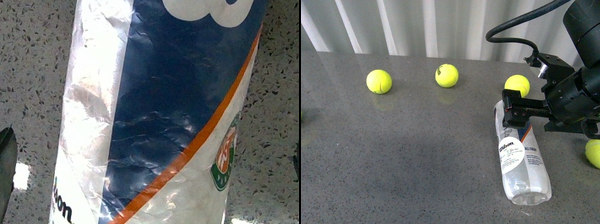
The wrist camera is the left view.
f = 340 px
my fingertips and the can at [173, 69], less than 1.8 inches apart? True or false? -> True
